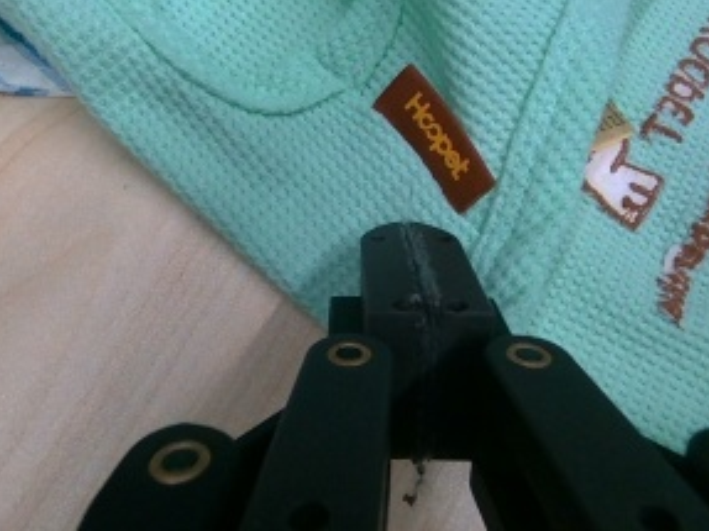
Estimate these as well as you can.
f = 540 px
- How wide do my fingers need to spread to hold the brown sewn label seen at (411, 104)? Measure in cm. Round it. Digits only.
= 1
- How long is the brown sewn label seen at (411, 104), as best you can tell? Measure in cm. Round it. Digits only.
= 3
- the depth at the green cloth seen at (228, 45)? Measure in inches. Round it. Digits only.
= 5
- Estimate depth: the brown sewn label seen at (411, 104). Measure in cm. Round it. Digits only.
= 12
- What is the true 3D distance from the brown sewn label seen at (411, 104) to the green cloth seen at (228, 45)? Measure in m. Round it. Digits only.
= 0.05
